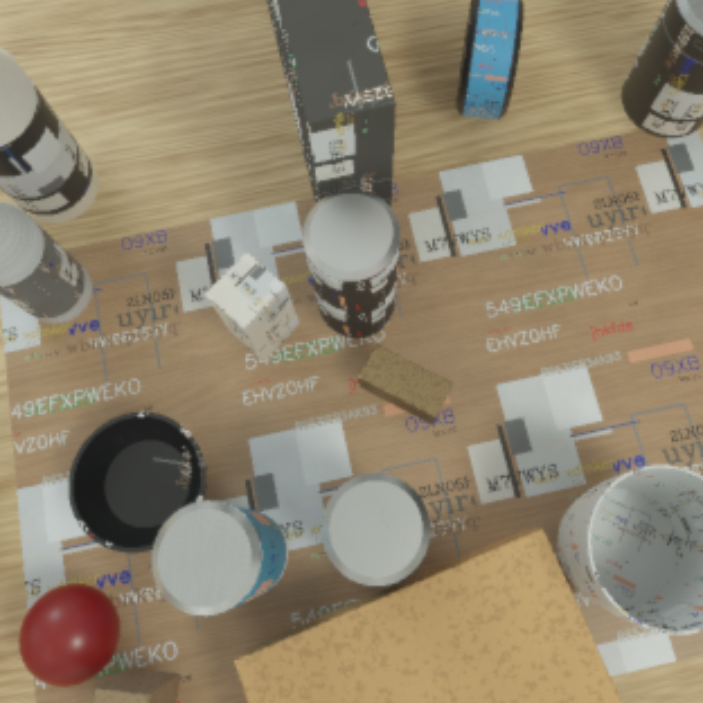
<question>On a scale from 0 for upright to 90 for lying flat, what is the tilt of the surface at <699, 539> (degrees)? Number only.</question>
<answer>4</answer>
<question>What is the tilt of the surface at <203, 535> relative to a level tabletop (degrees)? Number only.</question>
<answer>0</answer>
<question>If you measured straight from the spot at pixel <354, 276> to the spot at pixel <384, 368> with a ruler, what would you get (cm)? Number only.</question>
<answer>10.3</answer>
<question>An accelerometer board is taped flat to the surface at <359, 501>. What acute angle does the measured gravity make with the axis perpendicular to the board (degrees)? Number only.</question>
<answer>1</answer>
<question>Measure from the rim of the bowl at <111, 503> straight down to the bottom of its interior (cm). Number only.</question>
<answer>2.3</answer>
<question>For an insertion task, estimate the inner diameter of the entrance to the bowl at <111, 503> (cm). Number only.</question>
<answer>8.0</answer>
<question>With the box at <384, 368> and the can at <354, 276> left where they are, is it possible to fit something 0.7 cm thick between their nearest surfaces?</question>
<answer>yes</answer>
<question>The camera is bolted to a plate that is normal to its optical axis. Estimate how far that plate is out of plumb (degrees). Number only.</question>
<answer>77</answer>
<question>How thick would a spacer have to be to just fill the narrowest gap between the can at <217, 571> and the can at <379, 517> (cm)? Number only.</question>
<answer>3.0</answer>
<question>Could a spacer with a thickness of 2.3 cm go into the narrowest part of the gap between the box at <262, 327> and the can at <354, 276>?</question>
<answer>no</answer>
